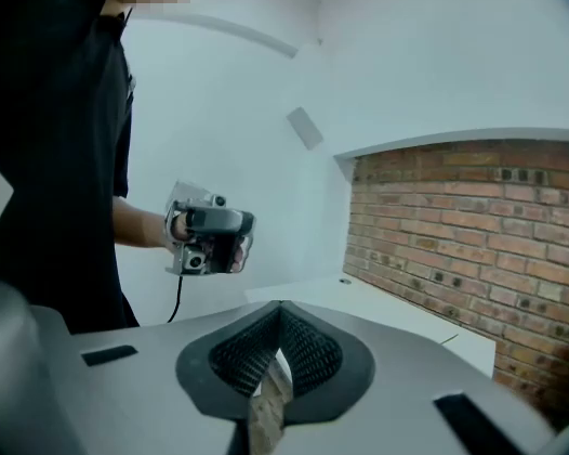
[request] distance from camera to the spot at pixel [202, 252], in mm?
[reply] It's 221mm away.
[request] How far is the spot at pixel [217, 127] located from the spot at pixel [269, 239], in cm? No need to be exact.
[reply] ~62cm
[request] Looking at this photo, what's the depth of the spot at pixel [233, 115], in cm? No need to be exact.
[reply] That's 69cm.
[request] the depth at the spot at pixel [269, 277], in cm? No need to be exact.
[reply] Somewhere near 88cm.
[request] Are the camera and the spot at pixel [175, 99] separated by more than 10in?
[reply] Yes
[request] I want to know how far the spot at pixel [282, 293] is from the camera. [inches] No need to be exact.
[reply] 27in.
